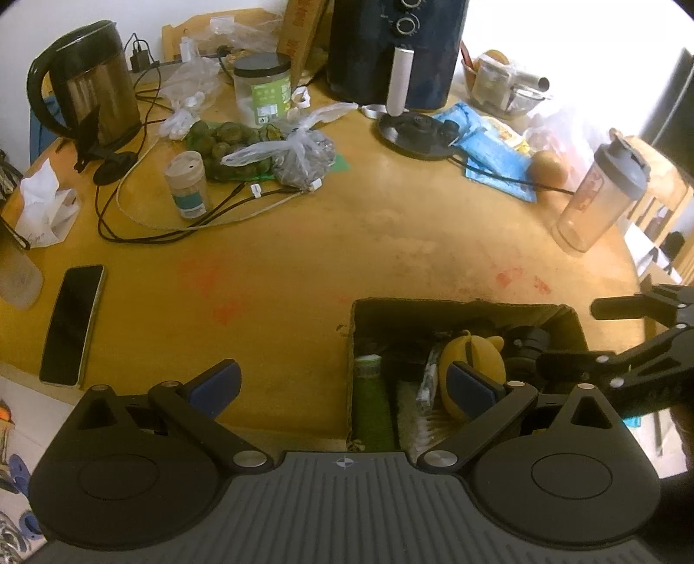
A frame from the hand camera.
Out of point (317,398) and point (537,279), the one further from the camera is point (537,279).
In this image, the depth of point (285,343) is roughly 28.3 cm.
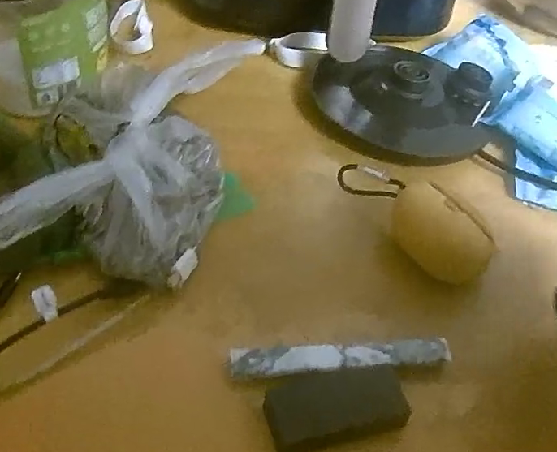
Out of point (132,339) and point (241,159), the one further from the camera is point (241,159).
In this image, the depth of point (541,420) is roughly 27.6 cm.
